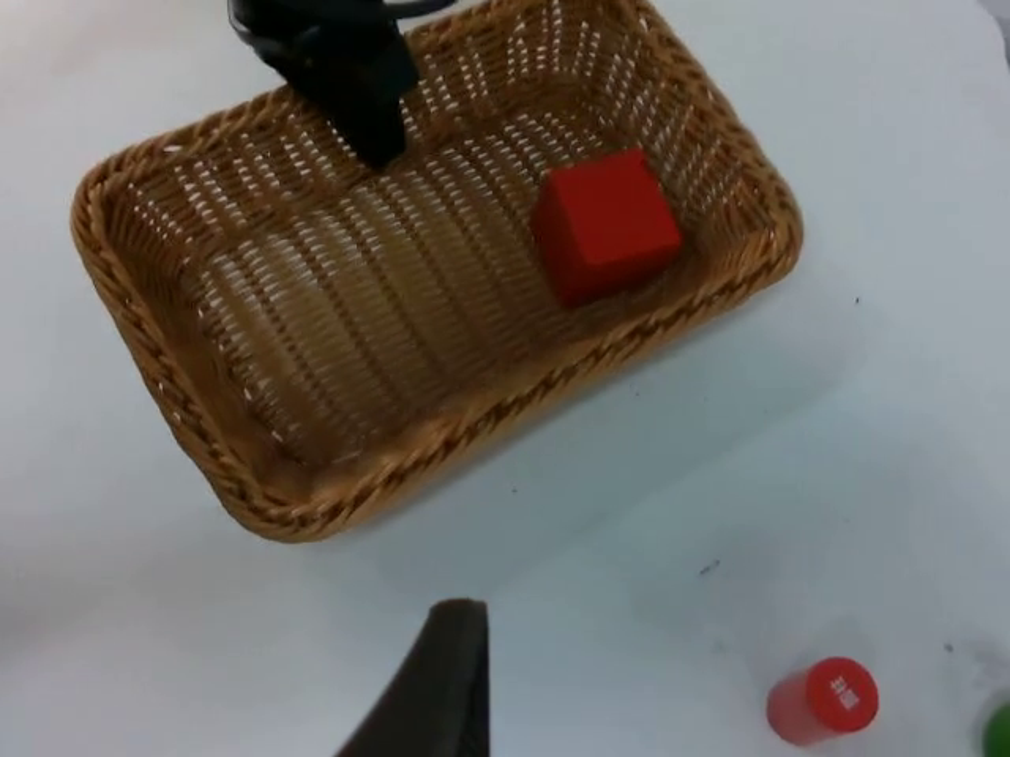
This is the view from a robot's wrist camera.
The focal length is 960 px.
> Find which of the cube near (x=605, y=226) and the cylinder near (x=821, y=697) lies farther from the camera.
the cube
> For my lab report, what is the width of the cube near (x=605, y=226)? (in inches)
~2.8in
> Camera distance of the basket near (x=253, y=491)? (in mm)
~390mm
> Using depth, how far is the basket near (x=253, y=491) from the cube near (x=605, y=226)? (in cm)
~20.2cm
